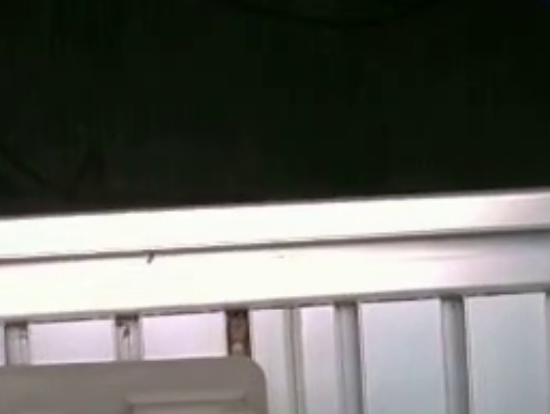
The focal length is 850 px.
Depth reading at the surface at (459,295) in centimetres? Roughly is fine. Tell me briefly.
=> 32cm from the camera.
What depth does the camera see the grey tray at (71,404) at in centimetres? Roughly is fine. Tell me briefly.
=> Around 28cm.
need distance the surface at (203,141) to the grey tray at (71,404)
Measure in centimetres. Roughly is fine. Tell me briefly.
=> 88cm
Determine whether the surface at (175,197) is positioned at a distance of less than 70cm from the camera. Answer yes or no.
=> No.
The surface at (203,141) or the surface at (536,348): which one is nearer the camera? Tell me briefly.
=> I'd say the surface at (536,348).
Is the surface at (171,148) or the surface at (502,376) the nearer one? Tell me briefly.
=> The surface at (502,376) is the nearer one.
Estimate the distance from the camera to the surface at (120,43). Measure in centimetres. Roughly is fine. Tell me briefly.
=> 114cm.
Find the real distance, not the image one, between the surface at (120,43) and the surface at (536,348). Measure in centimetres. Roughly is fine. Tell me briefly.
=> About 92cm.
